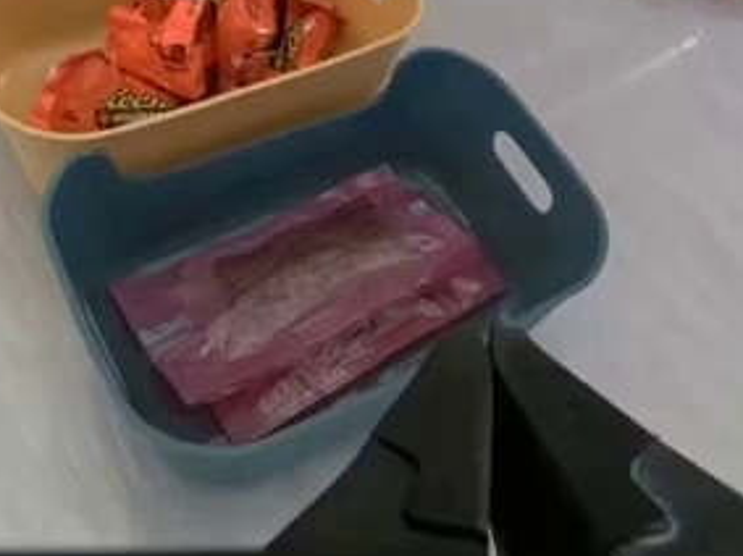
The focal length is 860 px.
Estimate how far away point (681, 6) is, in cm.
44.0
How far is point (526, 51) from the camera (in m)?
0.398
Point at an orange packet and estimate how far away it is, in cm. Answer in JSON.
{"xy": [161, 27], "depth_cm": 30.8}
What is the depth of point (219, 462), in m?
0.229
